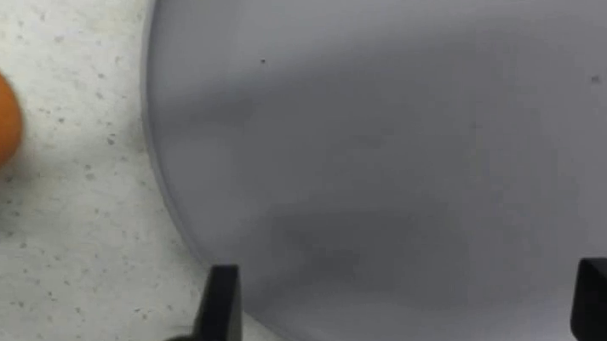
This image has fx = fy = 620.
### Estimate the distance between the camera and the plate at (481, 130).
Roughly 10.1 inches

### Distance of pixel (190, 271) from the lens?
Roughly 11.3 inches

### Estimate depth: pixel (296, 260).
Roughly 11.0 inches

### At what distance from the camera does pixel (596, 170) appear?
Roughly 10.3 inches

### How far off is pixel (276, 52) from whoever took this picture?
Roughly 9.6 inches

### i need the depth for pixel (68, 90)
Roughly 9.9 inches

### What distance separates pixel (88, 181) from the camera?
Roughly 10.6 inches

